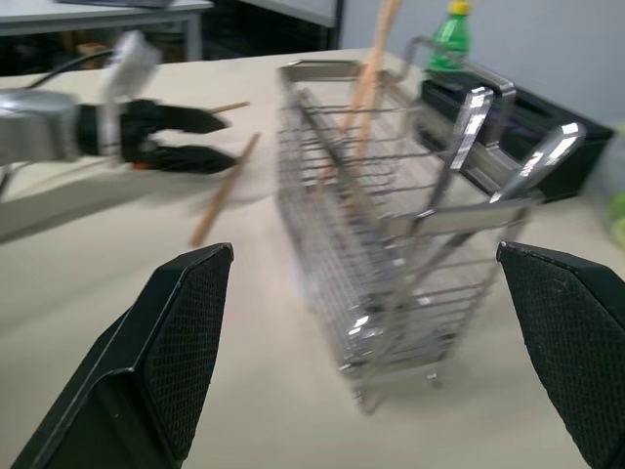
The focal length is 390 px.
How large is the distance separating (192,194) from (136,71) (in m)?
0.129

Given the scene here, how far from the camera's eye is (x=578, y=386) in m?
0.070

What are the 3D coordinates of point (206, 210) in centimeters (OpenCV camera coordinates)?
(-10.3, -2.5, 39.1)

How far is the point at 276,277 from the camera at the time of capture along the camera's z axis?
0.327m

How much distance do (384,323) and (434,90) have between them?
1.354 ft

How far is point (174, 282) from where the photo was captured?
0.231 feet

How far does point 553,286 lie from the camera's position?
78mm

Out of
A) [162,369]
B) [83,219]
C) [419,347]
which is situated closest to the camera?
[162,369]

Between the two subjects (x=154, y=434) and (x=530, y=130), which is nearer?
(x=154, y=434)

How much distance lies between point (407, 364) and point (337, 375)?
0.047m

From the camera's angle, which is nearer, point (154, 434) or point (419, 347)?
point (154, 434)

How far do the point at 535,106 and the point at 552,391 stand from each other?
51.2 centimetres

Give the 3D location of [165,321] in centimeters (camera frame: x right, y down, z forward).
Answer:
(-2.3, 1.4, 6.3)

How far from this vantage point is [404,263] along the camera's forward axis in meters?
0.182

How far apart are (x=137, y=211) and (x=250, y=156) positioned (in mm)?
161

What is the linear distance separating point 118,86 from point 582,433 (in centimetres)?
38.0

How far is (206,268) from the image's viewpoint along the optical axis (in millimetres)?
82

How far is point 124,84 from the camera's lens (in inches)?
13.26

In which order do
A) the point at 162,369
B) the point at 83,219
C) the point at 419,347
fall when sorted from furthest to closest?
1. the point at 83,219
2. the point at 419,347
3. the point at 162,369

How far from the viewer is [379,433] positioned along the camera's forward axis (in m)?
0.232

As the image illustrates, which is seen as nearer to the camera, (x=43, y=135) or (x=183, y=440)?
(x=183, y=440)

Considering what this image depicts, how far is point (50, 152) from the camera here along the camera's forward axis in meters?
0.345

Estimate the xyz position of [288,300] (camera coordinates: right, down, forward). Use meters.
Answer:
(-0.015, 0.052, 0.309)
